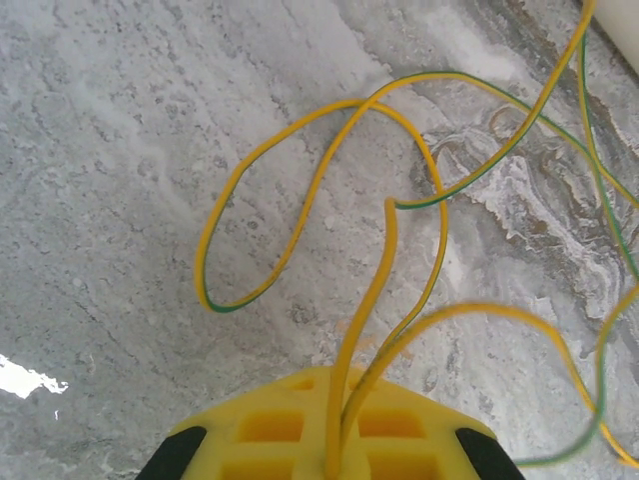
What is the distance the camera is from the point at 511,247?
12.7cm

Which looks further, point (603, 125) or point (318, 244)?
point (603, 125)

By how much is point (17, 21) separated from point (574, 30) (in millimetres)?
158

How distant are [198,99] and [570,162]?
0.121m

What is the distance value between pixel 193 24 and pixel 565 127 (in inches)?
4.71

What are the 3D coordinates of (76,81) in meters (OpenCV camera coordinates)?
(-0.057, -0.036, 0.088)

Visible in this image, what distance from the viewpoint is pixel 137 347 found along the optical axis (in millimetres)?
96

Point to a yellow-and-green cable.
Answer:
(390,241)

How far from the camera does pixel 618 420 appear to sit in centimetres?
14.7

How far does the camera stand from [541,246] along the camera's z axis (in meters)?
0.131

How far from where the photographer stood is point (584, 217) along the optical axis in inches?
5.33

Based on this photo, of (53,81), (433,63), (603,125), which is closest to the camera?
(53,81)

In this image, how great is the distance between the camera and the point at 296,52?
0.102 meters

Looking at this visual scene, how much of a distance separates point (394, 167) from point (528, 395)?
91mm

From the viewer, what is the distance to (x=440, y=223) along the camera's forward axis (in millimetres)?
119

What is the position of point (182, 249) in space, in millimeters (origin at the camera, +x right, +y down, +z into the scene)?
(-35, 2, 97)

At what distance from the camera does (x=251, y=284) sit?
0.103 meters

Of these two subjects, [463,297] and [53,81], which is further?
[463,297]
